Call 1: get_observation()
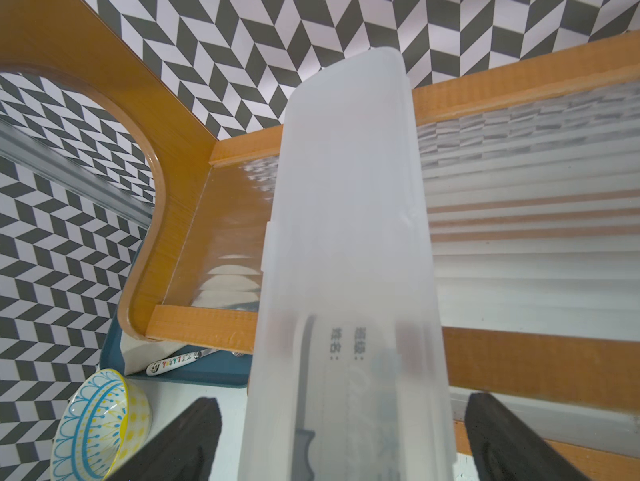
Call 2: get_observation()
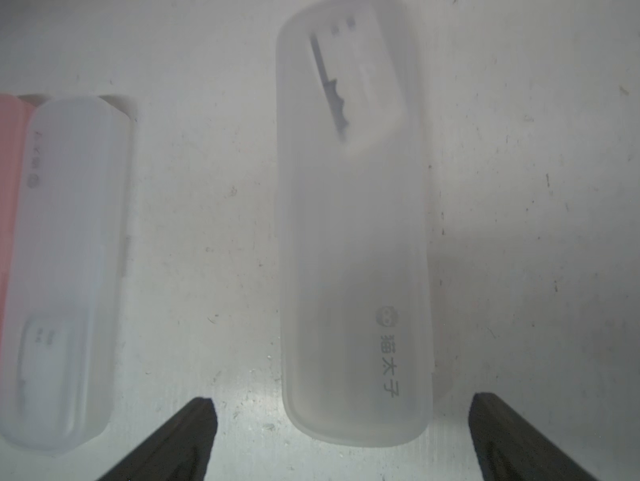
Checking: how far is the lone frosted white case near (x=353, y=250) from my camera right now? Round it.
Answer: 0.15 m.
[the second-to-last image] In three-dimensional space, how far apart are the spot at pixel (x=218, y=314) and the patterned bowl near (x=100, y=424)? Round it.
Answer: I get 0.35 m.
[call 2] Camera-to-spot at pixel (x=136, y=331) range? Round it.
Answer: The spot at pixel (x=136, y=331) sits about 0.17 m away.
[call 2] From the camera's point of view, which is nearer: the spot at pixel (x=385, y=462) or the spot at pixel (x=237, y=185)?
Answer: The spot at pixel (x=385, y=462), by the look of it.
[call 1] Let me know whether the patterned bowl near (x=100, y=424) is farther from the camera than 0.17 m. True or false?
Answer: true
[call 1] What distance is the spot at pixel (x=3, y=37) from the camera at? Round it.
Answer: Its depth is about 0.12 m.
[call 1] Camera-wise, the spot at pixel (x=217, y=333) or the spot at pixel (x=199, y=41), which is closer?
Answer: It looks like the spot at pixel (x=217, y=333) is nearer.
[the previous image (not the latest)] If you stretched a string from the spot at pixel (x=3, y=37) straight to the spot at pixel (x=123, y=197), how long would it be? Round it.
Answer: That's roughly 0.45 m.
